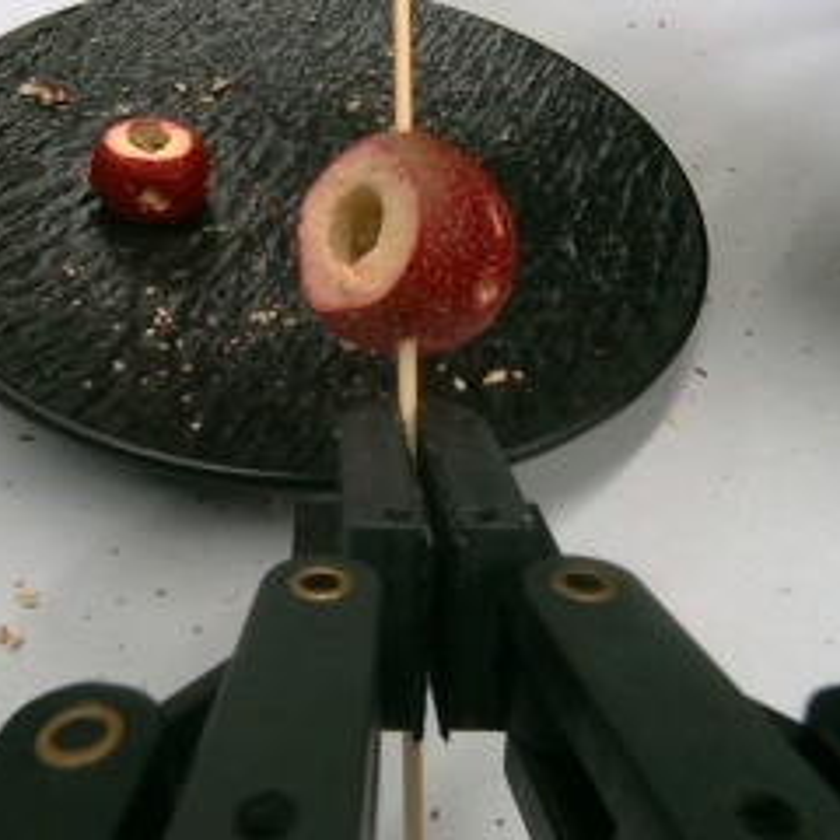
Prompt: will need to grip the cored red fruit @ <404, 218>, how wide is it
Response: 27 mm, roughly.

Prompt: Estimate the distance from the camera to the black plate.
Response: Maybe 168 mm.

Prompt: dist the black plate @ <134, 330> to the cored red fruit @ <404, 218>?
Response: I get 100 mm.

